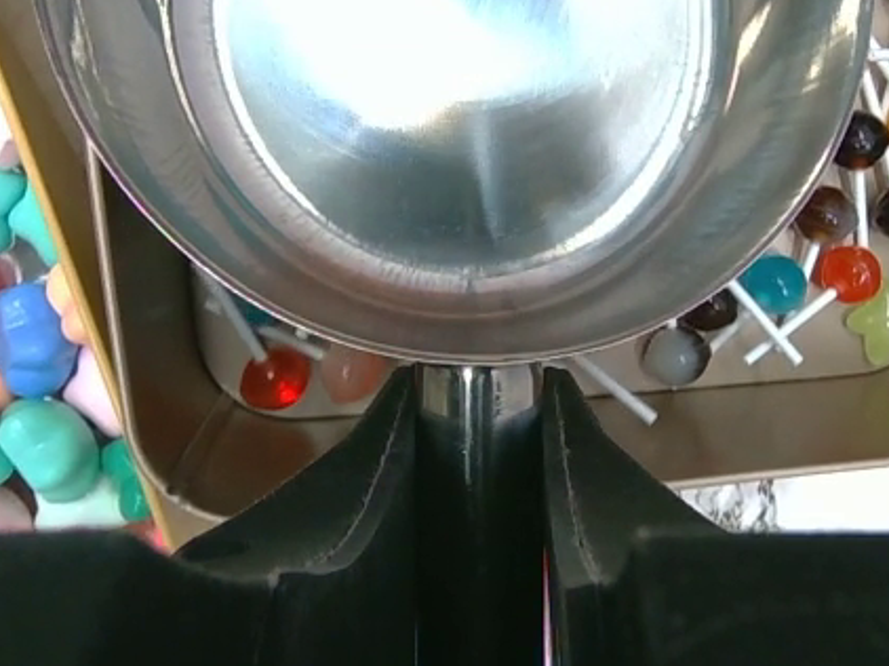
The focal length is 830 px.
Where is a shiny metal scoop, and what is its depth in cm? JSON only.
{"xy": [462, 112], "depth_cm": 13.8}
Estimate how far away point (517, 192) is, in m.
0.14
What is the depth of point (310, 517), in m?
0.08
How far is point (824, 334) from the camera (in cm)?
20.5
